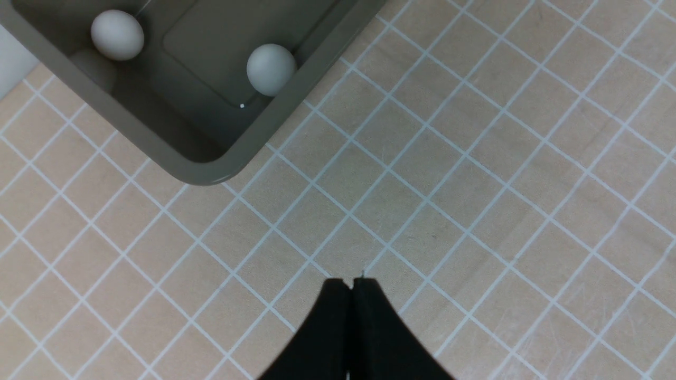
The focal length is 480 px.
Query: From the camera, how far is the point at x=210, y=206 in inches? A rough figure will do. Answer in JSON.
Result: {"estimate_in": 15}
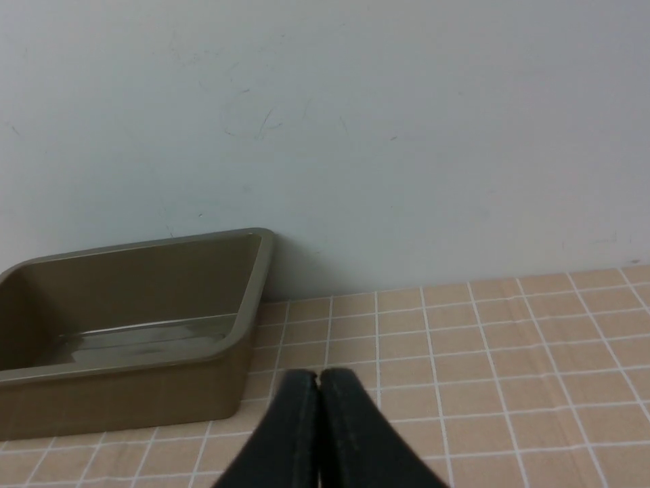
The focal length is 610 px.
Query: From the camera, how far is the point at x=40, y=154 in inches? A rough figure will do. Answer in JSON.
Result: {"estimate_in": 25}
